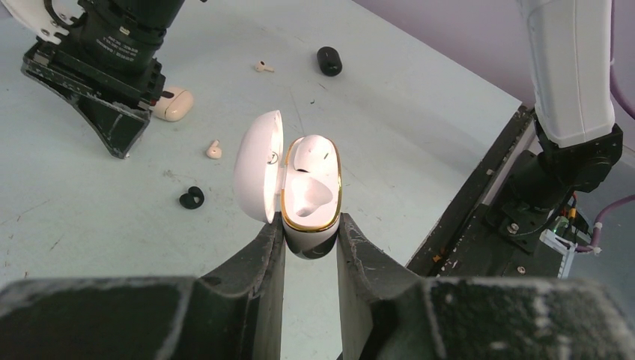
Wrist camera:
For a time-of-flight sensor at the lens, would the beige earbud at pixel (260,67) or the white earbud at pixel (314,150) return its echo later? Answer the beige earbud at pixel (260,67) or the white earbud at pixel (314,150).
the beige earbud
If the two objects were slid sideways until they lined up along the camera's line of sight, which would be blocked from view, the beige earbud at pixel (260,67) or the white earbud at pixel (314,150)?
the beige earbud
